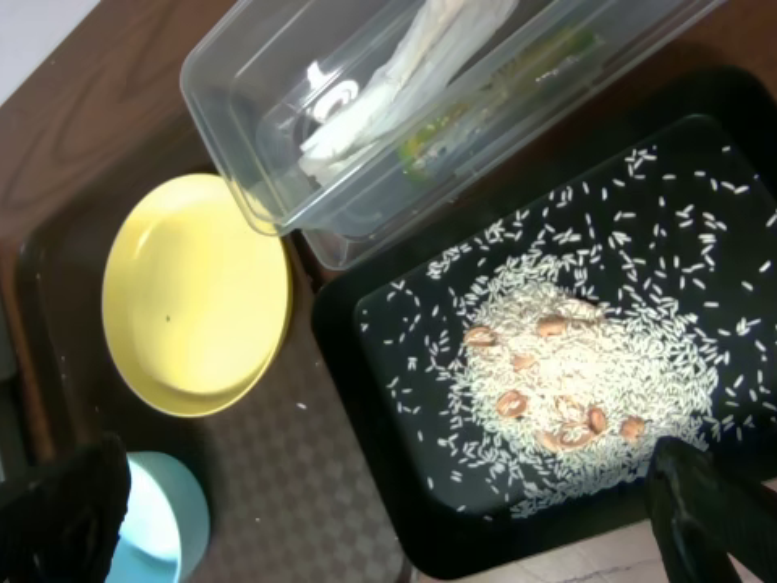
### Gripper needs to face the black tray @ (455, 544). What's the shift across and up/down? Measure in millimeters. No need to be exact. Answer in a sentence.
You'd go 45 mm right and 203 mm down.

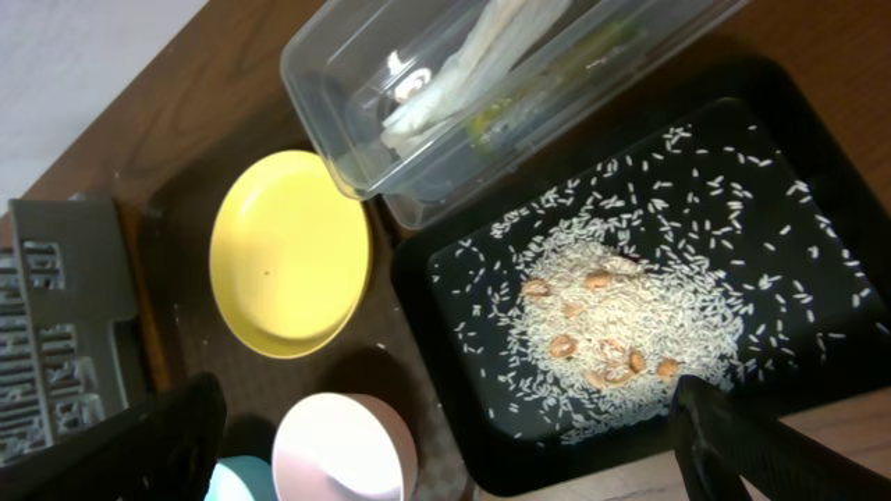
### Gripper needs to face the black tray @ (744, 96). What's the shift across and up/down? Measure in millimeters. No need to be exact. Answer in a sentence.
You'd go 184 mm right and 42 mm up.

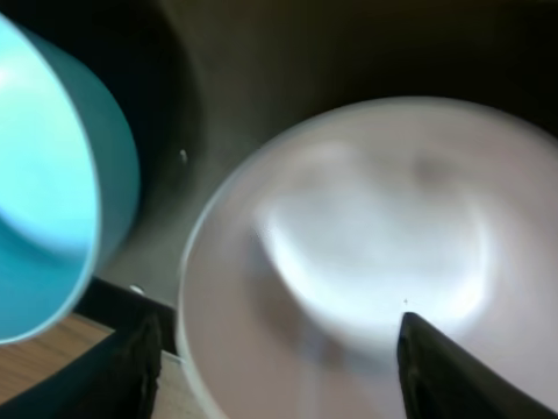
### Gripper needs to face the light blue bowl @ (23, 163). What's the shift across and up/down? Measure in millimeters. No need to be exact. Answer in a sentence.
You'd go 113 mm left and 20 mm up.

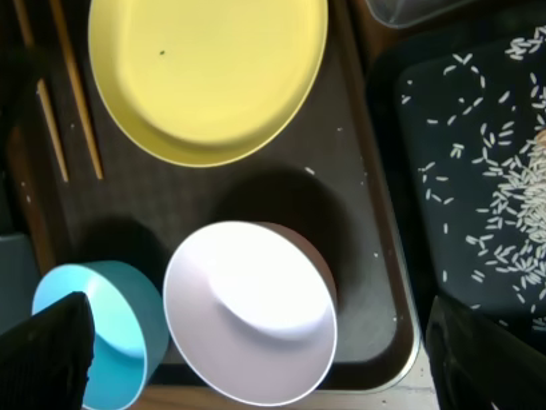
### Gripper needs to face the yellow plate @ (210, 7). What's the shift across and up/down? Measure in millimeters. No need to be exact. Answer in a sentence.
You'd go 33 mm left and 51 mm up.

